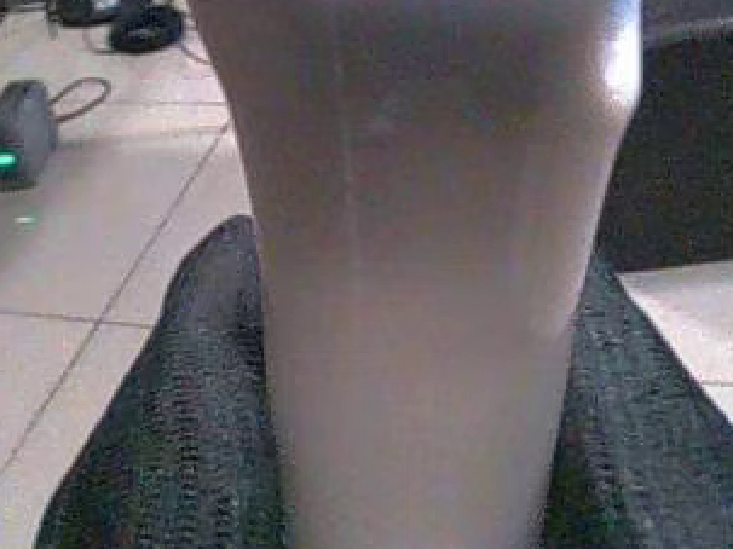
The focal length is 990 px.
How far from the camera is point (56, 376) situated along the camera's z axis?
104.0cm

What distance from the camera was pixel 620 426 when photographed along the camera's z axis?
0.069m

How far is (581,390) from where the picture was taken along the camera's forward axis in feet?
0.234

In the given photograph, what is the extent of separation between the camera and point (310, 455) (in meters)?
0.065

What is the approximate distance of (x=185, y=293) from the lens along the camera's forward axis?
0.258 ft

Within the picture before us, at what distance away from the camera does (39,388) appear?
1.026 m

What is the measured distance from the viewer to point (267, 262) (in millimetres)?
62

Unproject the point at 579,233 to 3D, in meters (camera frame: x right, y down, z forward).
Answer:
(0.012, -0.002, 0.059)

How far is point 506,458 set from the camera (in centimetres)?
6.4

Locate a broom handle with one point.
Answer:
[414, 102]

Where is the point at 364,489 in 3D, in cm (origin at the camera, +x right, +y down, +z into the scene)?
(0.0, 1.4, 6.4)
